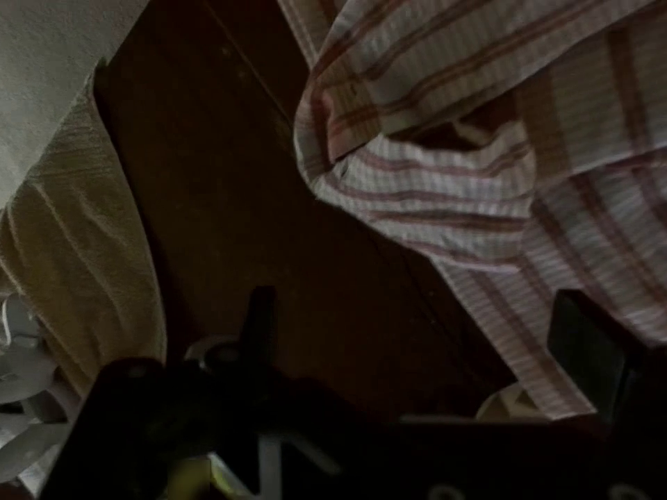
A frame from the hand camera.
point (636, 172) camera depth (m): 0.297
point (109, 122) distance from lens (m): 0.472
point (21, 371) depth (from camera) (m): 0.625
